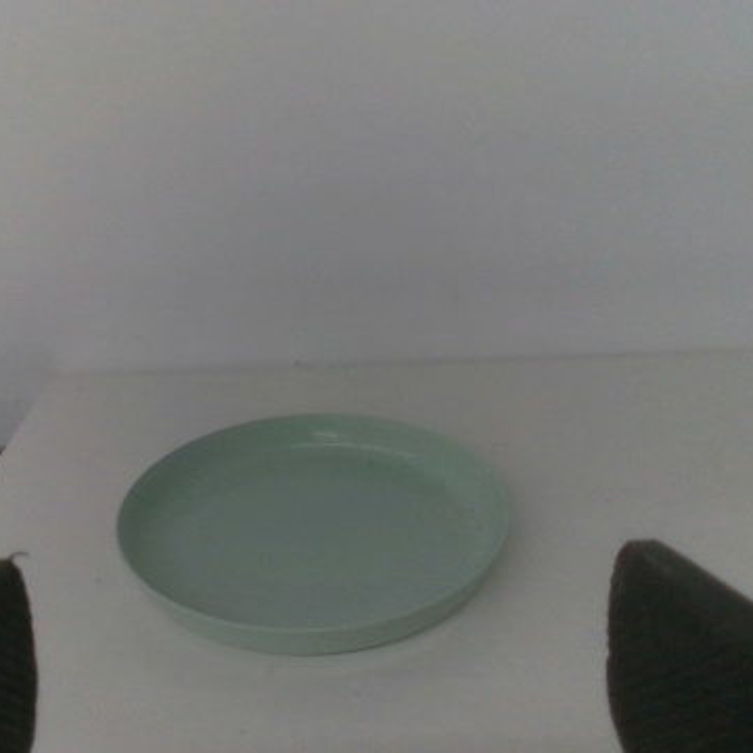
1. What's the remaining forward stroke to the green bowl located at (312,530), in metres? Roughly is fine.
0.30 m.
